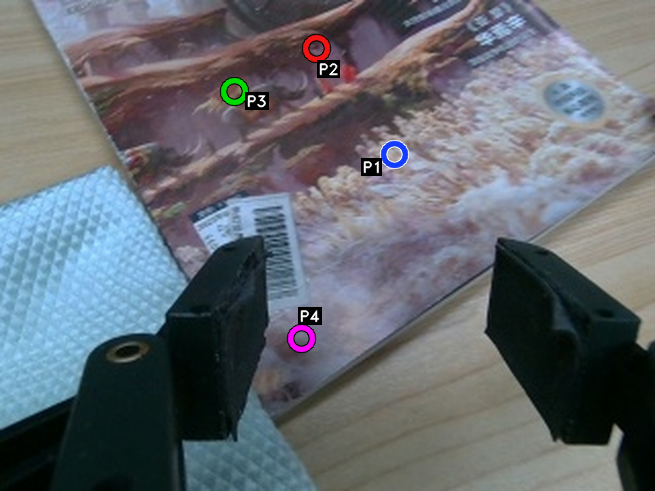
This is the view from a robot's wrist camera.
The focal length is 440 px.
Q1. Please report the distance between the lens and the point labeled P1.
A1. 16.0 cm

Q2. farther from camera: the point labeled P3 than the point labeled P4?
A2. yes

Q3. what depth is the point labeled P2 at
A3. 18.4 cm

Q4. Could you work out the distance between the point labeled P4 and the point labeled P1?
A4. 7.6 cm

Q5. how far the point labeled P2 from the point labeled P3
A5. 4.1 cm

